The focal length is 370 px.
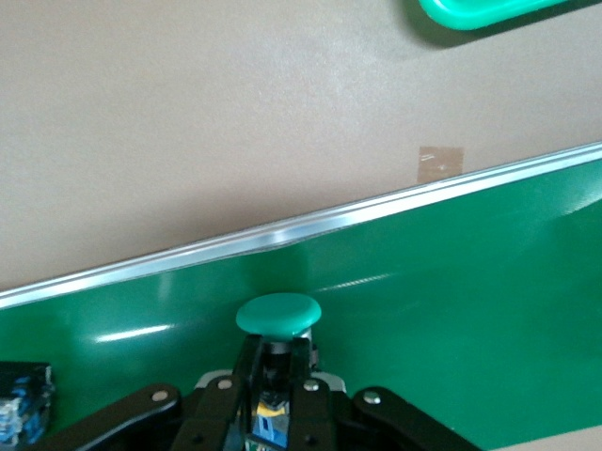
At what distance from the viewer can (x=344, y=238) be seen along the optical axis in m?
0.180

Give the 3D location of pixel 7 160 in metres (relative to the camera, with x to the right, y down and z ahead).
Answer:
(-0.188, -0.043, 0.229)

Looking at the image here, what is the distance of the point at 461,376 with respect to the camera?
7.72 inches

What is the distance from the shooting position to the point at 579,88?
229 millimetres

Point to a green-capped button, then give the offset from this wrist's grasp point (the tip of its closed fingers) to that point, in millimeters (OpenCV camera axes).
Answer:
[277,315], offset (-1, -19, 3)

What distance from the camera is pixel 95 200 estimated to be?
0.236 meters

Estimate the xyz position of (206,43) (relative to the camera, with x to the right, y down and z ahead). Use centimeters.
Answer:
(-5.8, -11.0, 21.7)

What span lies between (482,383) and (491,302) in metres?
0.047

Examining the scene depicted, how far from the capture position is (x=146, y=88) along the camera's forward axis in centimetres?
22.2

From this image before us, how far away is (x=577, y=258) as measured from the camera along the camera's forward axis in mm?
182

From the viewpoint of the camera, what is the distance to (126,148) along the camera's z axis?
9.04 inches

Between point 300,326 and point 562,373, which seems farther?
point 562,373

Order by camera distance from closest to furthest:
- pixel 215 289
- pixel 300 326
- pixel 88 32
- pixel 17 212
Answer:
pixel 300 326 → pixel 215 289 → pixel 88 32 → pixel 17 212

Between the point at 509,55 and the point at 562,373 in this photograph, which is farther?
the point at 509,55

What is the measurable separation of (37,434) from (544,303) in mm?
273

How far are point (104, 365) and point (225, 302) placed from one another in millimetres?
76

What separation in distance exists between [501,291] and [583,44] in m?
0.166

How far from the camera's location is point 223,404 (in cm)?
10.8
